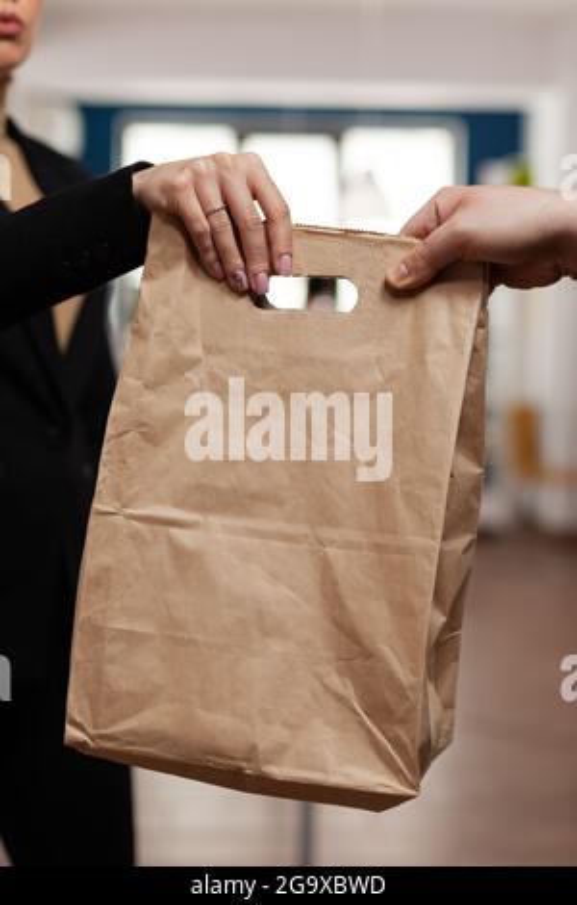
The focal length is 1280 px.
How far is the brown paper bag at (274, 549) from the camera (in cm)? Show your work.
Opposite edges: (315, 226), (245, 791)
Physical size ~ 38.1 cm
Size in the image = sqrt((315 - 245)**2 + (791 - 226)**2) = 569 px
Distance = focal length * physical size / size in the image = 1280 * 38.1 / 569 = 85.7 cm
